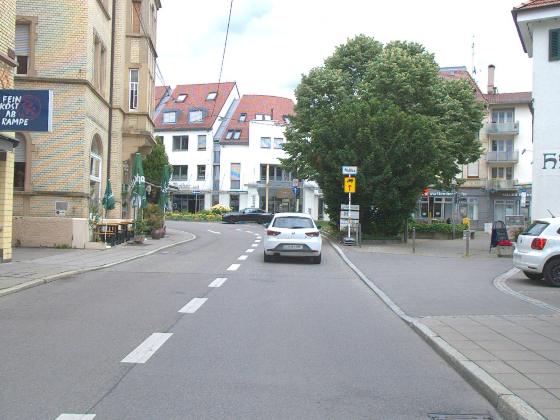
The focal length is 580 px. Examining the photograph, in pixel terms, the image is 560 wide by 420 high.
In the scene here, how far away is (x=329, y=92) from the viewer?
41.4m

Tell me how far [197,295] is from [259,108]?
5977 cm

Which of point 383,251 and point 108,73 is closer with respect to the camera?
point 383,251

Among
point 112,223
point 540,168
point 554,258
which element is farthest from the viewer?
point 112,223

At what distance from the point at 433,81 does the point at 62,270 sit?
30492 mm

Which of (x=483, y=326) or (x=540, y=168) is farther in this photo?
(x=540, y=168)

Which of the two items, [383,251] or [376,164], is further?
[376,164]

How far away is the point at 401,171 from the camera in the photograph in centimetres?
2557

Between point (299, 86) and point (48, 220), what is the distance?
88.7 ft

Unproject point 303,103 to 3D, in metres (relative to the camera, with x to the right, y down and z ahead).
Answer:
(1.68, -7.13, 41.05)

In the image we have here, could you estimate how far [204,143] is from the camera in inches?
2593

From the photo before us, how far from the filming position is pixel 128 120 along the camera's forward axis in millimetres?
26076

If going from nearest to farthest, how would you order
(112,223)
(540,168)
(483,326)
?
(483,326)
(540,168)
(112,223)

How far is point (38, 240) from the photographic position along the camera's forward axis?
20.0 meters

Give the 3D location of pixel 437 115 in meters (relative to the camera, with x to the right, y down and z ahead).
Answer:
(10.88, -6.22, 40.13)

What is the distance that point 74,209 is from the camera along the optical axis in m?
20.3

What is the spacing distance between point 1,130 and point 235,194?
2021 inches

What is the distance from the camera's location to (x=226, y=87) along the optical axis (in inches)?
2794

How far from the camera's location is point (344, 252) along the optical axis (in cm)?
2059

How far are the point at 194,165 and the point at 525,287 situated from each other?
5623 cm

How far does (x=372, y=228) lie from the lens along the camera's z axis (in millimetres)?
28668

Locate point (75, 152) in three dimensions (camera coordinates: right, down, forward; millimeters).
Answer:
(-7166, -1910, 20302)

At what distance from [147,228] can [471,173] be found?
37526 millimetres
